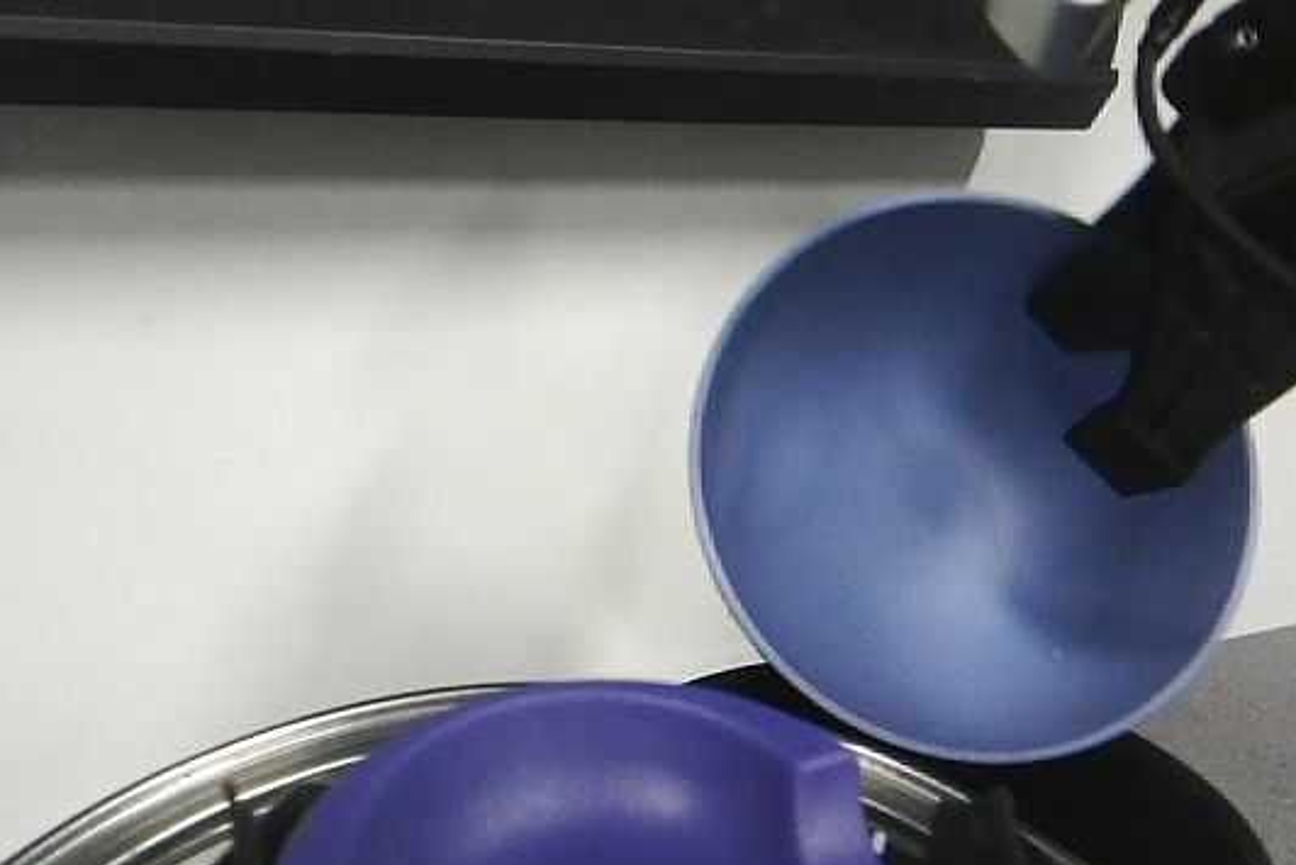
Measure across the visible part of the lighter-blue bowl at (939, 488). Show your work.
Actual size: about 14.7 cm
Edge pixels: (782, 261), (1142, 719)
Size in pixels = sqrt((1142 - 782)^2 + (719 - 261)^2) = 583 px
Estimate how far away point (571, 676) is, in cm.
55.8
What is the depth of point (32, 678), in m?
0.461
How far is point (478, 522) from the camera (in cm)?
51.3
